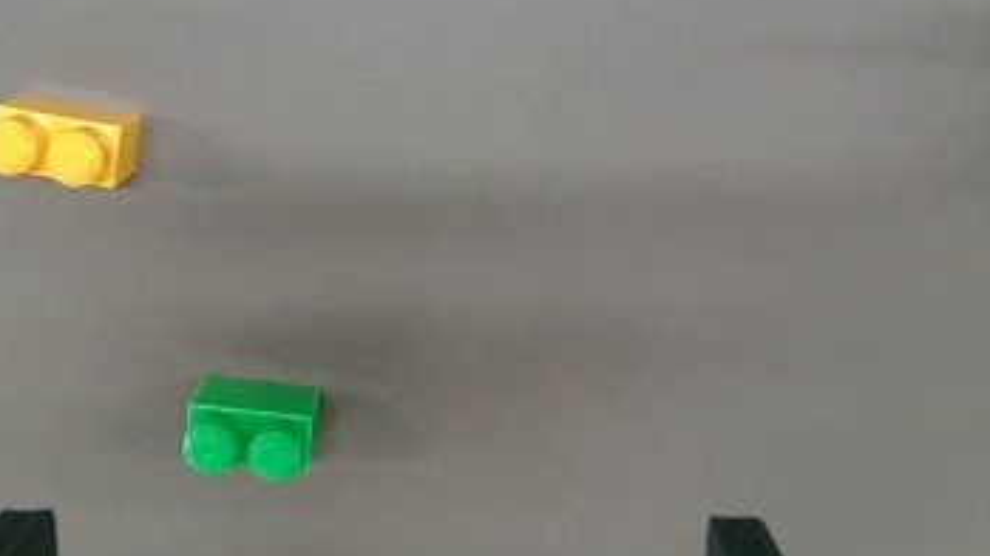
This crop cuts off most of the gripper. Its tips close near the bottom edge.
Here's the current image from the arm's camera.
Determine the left-right offset of the block located at column 63, row 143 from the fingertips. A rough figure will do.
174 millimetres to the left.
camera view, up or down, to get the fingers pointed at the block located at column 63, row 143
Up.
Along the viewing direction, how far away is the block located at column 63, row 143? A rough figure will do.
512 millimetres.
